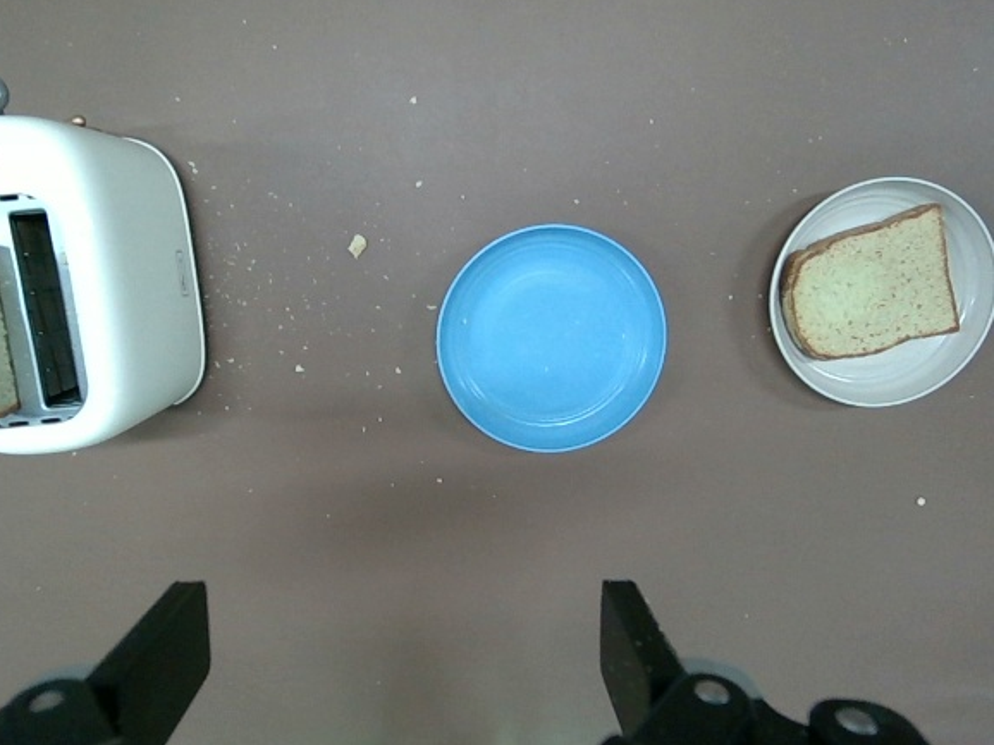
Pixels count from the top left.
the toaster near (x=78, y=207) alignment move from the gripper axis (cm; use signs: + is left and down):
22.6, -12.6
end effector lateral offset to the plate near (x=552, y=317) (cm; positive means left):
-10.0
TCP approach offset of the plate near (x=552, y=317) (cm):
43.0
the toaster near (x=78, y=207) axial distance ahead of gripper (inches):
10.5
